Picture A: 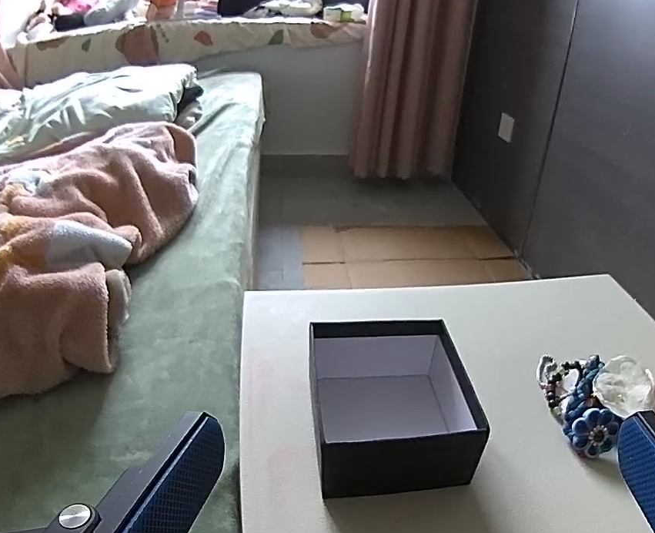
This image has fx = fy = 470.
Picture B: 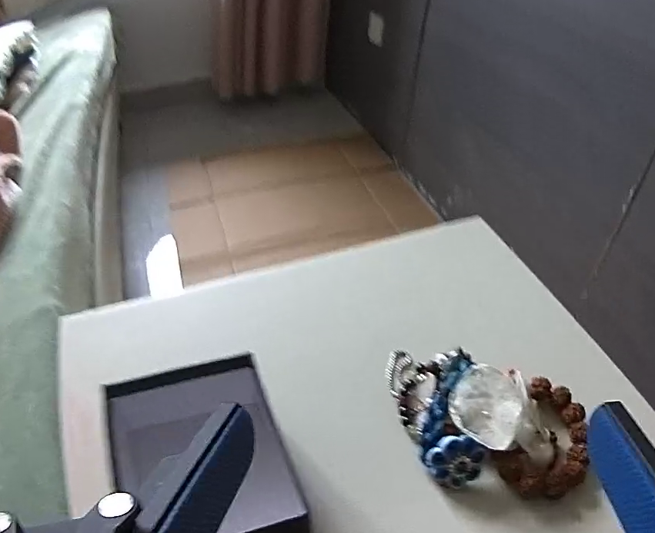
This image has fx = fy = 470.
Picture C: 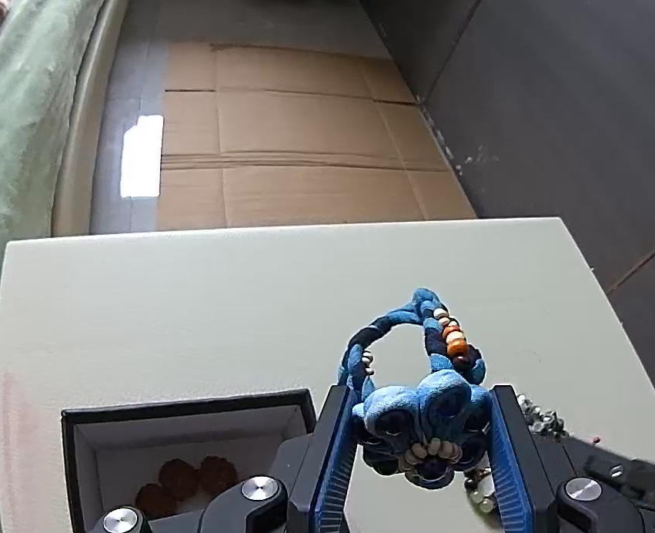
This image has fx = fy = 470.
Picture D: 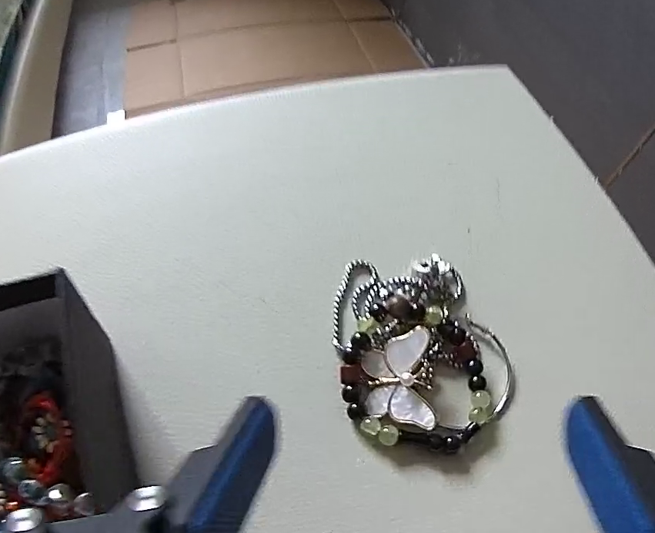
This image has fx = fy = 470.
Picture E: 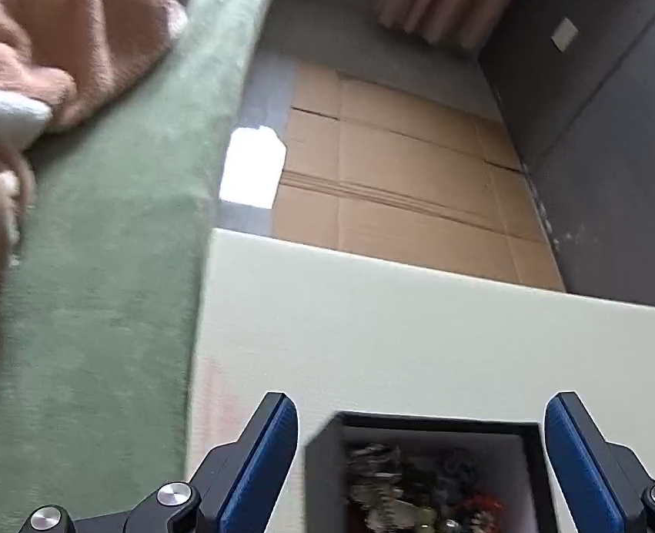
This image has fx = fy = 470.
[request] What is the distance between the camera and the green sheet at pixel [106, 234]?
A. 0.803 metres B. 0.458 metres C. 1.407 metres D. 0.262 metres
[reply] D
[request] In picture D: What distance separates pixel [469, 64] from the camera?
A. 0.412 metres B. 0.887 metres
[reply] B
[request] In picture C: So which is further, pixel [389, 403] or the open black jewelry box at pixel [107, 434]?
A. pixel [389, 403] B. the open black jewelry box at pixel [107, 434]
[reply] B
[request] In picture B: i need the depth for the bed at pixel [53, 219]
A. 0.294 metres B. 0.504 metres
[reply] B
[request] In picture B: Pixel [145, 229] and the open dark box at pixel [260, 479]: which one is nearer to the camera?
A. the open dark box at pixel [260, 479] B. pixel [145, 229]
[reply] A
